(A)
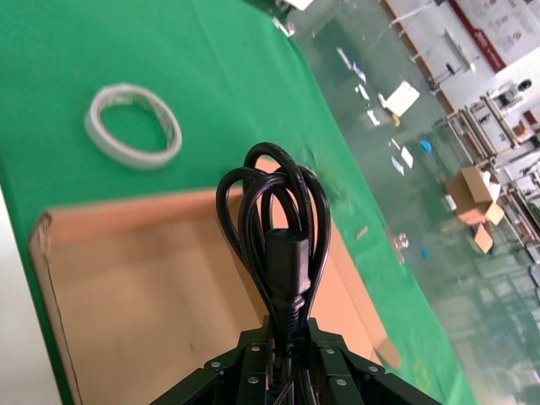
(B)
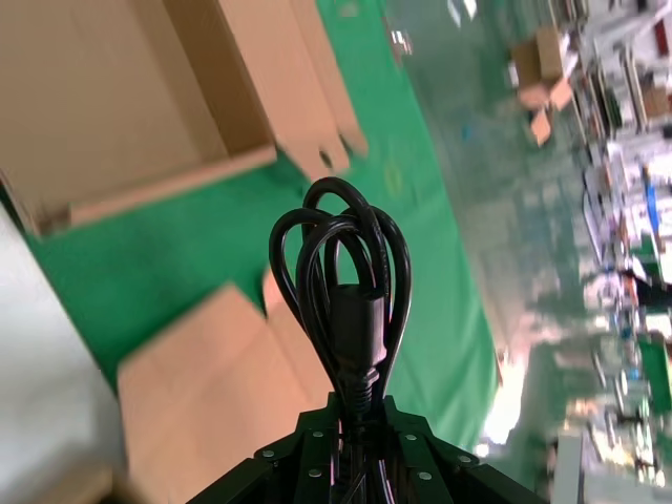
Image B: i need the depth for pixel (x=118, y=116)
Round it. 0.3 m
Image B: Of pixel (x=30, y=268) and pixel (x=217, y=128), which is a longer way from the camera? Pixel (x=217, y=128)
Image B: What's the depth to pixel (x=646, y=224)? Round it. 5.7 m
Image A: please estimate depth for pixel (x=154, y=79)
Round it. 0.4 m
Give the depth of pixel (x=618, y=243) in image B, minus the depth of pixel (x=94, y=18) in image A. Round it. 5.5 m
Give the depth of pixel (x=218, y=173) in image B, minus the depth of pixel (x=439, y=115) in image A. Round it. -5.9 m
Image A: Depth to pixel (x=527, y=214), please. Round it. 5.7 m
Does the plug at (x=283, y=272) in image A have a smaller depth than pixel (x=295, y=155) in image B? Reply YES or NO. YES
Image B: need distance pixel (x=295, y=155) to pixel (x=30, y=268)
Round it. 0.2 m
